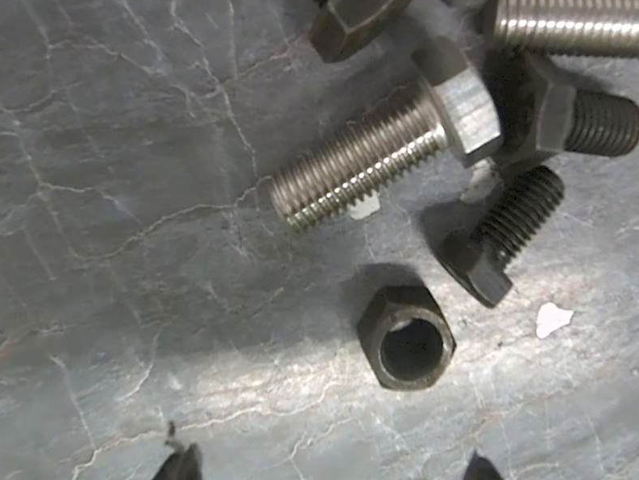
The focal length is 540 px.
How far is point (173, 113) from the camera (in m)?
0.12
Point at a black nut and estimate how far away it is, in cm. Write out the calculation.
Location: (405, 333)
Endpoints: (367, 355), (444, 319)
Apparent span = √((444 − 367)² + (355 − 319)²) = 85 px
Physical span ≈ 1.9 cm
Depth = focal length × physical span ÷ apparent span = 540 × 1.9 ÷ 85 = 12.1 cm
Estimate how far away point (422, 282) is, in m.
0.13
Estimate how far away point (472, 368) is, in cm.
13.9
